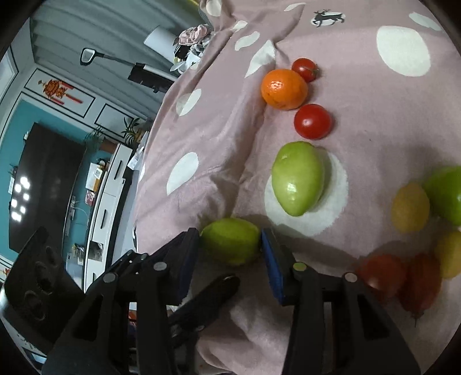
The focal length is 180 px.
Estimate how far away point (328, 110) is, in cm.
12.8
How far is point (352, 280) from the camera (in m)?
0.062
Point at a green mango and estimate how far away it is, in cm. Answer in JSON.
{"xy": [298, 178], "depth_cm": 9.9}
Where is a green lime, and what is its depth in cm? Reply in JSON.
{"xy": [230, 241], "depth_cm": 11.3}
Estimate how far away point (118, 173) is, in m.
1.741
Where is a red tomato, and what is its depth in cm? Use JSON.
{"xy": [313, 121], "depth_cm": 11.4}
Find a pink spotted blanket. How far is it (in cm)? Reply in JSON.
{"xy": [202, 138], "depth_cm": 24.1}
